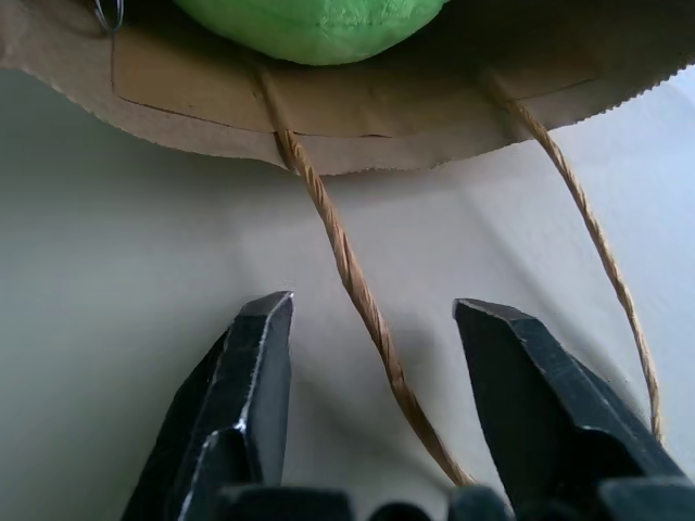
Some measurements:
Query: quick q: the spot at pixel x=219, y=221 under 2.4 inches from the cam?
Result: no
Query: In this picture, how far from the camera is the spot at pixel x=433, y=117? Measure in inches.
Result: Somewhere near 5.3 inches.
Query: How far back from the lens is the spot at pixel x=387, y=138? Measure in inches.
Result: I'd estimate 5.0 inches.
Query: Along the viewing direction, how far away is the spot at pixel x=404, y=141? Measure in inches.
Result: Close to 5.0 inches.
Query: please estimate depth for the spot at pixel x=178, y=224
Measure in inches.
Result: About 4.6 inches.
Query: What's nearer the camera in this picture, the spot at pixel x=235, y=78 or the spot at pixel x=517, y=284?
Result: The spot at pixel x=235, y=78 is the nearer one.
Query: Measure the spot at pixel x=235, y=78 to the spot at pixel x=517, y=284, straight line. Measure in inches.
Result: ~4.1 inches
